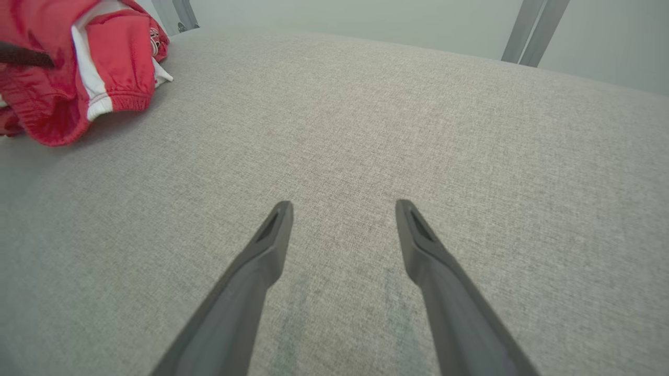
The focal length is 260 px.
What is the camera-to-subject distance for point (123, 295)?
0.15 m

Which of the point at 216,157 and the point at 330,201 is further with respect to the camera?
the point at 216,157

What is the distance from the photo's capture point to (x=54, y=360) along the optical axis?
143mm

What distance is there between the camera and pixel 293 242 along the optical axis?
0.16m

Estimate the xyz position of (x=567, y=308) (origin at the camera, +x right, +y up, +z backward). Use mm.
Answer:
(115, -60, -122)

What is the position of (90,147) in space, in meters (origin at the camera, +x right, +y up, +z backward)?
(-0.237, 0.038, -0.242)

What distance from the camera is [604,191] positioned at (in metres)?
0.16

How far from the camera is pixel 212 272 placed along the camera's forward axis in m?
0.15

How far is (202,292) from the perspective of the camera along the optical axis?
0.15 m

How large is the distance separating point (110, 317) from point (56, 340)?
1.65 inches

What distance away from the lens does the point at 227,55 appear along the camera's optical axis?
0.35 meters

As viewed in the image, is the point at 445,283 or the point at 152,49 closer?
the point at 445,283

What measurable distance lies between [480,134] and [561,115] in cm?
8.4

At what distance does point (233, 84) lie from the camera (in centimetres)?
28.4

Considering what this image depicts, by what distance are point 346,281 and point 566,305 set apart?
4.33 inches

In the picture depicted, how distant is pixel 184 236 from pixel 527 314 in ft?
0.66

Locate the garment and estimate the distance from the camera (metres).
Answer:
(57, 98), 0.231 metres
